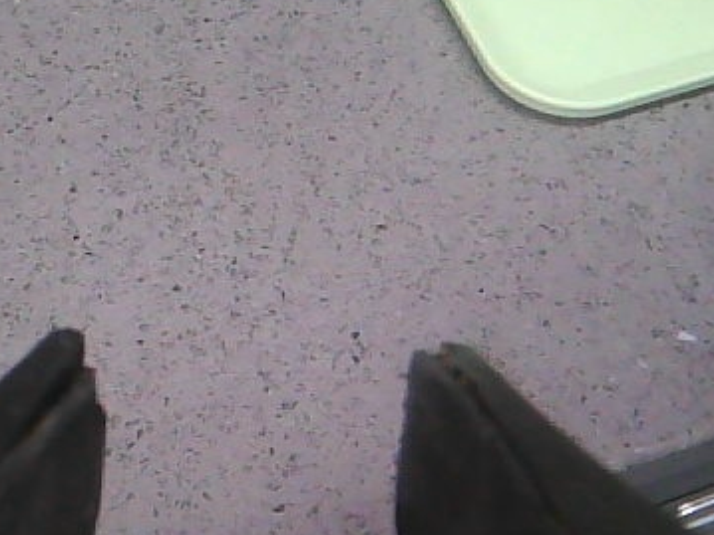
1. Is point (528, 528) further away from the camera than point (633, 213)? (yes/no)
No.
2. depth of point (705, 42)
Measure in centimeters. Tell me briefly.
It's about 38.2 cm away.
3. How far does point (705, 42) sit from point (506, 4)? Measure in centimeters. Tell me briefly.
I get 7.6 cm.
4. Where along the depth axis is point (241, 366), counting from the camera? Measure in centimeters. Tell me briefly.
Point (241, 366) sits about 30.8 cm away.
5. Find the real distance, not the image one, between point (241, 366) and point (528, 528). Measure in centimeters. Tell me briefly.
Approximately 22.4 cm.
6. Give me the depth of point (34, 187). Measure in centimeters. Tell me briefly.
Around 33.3 cm.
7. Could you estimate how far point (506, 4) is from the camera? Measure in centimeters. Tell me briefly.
Roughly 38.5 cm from the viewpoint.
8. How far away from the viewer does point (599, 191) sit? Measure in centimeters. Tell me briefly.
Approximately 34.9 cm.
